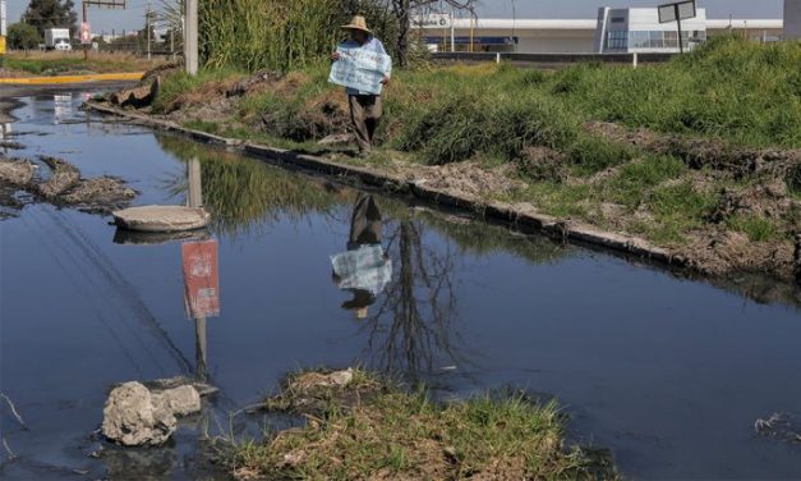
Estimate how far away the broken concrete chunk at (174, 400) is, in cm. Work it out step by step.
Endpoints: (154, 394), (199, 394)
Physical span ~ 23.1 cm
Span in pixels = 199 - 154 = 45 px
Focal length ~ 1100 px
Distance from the camera = focal length * physical span / span in pixels = 1100 * 23.1 / 45 = 564.7 cm
